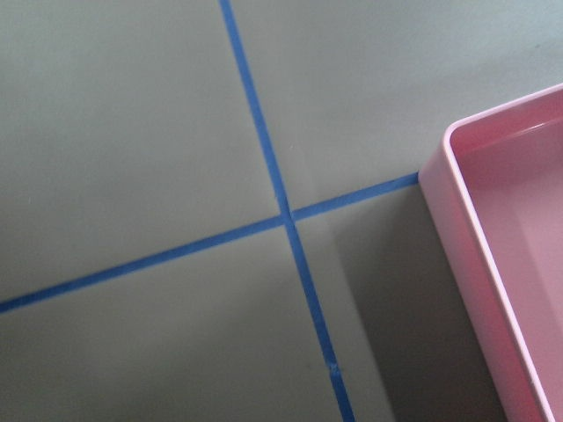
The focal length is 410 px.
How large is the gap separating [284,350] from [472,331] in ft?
0.533

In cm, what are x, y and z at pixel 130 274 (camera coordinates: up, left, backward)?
(-5.6, 13.8, -37.3)

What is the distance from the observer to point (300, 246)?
366 mm

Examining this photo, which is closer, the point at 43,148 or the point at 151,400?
the point at 151,400

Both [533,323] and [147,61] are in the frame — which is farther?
[147,61]

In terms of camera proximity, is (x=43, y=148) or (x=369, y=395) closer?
(x=369, y=395)

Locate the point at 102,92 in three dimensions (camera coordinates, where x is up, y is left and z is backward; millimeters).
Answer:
(116, 172, -392)

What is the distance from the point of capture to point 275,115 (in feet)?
1.246

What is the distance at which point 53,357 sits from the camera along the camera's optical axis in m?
0.369

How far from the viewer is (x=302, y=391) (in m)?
0.353

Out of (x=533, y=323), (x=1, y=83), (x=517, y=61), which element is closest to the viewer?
(x=533, y=323)

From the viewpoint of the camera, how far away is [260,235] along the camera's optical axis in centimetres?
36.9

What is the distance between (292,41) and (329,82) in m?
0.053

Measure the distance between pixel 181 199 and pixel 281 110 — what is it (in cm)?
12.3

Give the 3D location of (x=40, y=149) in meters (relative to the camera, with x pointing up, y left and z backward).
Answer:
(0.062, 0.231, -0.391)

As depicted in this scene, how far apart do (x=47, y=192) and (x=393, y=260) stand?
327 mm

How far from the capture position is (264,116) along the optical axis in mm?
381

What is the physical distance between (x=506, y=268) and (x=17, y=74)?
0.491 m

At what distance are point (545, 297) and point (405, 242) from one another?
4.88 inches

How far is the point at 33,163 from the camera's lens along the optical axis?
390 mm

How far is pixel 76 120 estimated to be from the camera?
39.1 centimetres

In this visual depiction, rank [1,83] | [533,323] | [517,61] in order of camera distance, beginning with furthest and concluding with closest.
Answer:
1. [1,83]
2. [517,61]
3. [533,323]

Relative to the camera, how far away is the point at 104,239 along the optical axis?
0.378 meters
